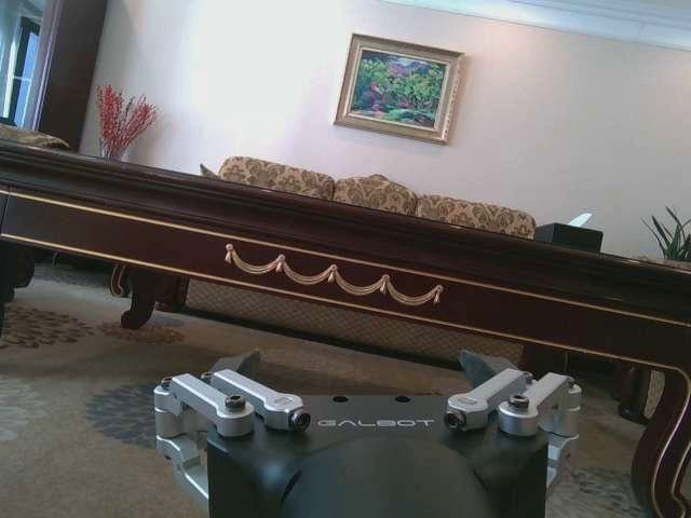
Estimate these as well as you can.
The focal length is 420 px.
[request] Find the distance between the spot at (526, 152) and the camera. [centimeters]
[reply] Roughly 292.0 cm.
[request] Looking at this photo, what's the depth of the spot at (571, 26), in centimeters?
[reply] I'd estimate 291.3 cm.
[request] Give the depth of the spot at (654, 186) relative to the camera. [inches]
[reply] Depth: 113.1 in.
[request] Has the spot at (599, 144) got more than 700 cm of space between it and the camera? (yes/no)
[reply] no
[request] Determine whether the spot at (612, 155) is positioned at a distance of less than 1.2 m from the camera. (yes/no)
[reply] no
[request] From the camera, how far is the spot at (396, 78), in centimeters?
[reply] Estimated at 295.6 cm.
